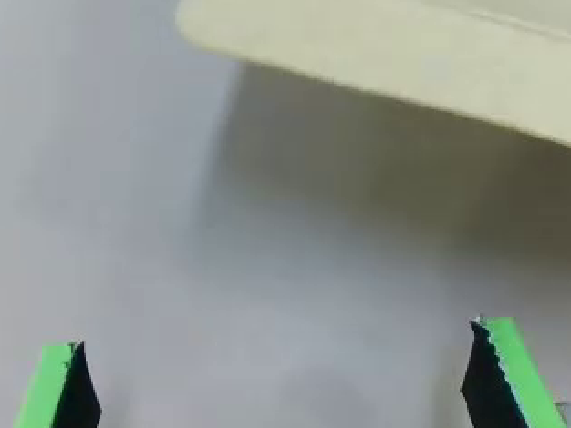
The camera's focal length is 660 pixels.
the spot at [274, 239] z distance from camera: 0.190 metres
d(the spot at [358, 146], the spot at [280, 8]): 0.078 metres
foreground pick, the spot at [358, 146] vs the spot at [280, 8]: the spot at [280, 8]
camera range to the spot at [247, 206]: 0.192 metres
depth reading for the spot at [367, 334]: 0.183 metres
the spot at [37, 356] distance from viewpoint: 0.185 metres
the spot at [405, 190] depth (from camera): 0.191 metres
